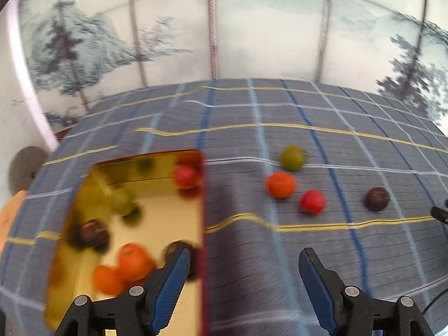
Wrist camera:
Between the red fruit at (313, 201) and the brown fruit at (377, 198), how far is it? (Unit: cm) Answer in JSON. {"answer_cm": 10.4}
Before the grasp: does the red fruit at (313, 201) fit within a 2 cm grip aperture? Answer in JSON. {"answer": false}
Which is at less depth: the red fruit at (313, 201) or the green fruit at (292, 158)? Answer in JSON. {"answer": "red fruit"}
